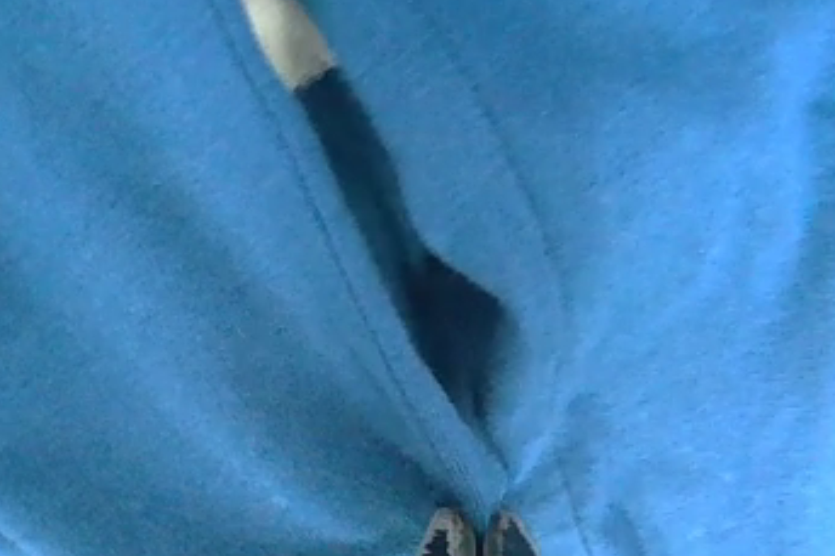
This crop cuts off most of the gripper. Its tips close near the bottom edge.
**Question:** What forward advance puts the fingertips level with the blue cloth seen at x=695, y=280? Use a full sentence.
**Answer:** Along the gripper's pointing direction, the blue cloth lies ahead of the fingertips by 2.0 centimetres.

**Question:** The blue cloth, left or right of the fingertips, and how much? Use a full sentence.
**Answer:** Seen from the wrist camera, the blue cloth is offset from the fingertips by 3.1 centimetres to the right.

